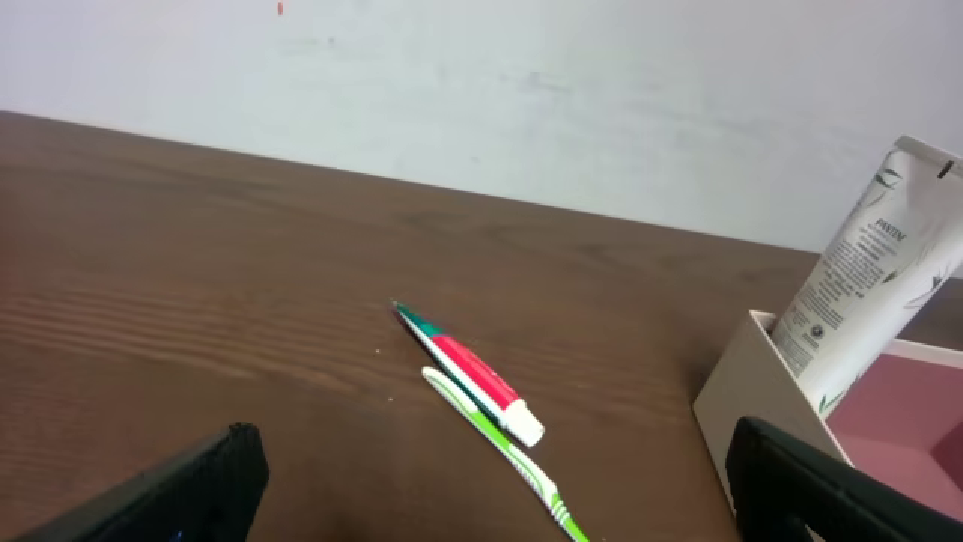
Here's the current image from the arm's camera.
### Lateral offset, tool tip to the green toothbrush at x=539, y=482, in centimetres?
Right 3.1 cm

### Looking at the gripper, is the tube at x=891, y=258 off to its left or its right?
Right

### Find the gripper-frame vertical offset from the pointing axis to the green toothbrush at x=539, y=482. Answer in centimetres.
Down 15.6 cm

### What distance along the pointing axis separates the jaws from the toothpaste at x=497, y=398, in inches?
About 6.8 in

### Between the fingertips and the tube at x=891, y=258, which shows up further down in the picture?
The fingertips

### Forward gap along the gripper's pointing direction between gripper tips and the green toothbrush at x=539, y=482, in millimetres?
About 124 mm

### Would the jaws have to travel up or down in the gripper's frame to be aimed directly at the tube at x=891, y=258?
Down

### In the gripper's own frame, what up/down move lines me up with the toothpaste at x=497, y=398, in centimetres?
Down 13.6 cm

